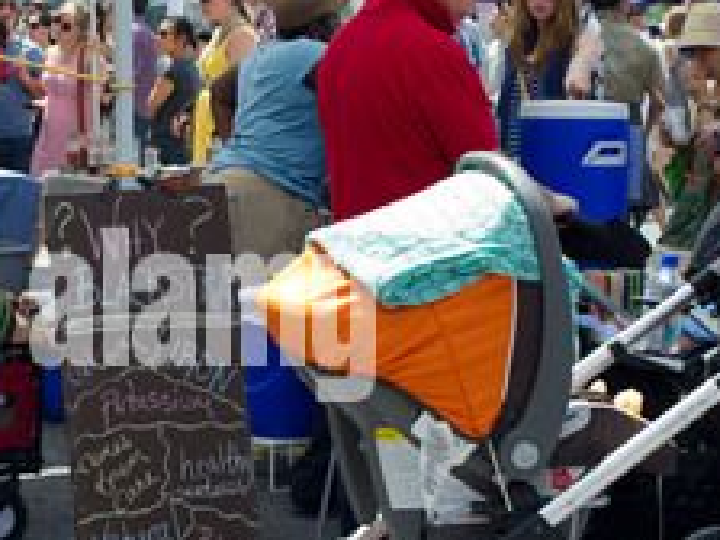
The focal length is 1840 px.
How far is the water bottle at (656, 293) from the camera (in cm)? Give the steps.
Edge pixels: (668, 252), (659, 352)
Real size ≈ 32.3 cm
Size in pixels = √((668 − 659)² + (352 − 252)²) = 100 px
Depth = focal length × real size / size in pixels = 1840 × 32.3 / 100 = 594.3 cm
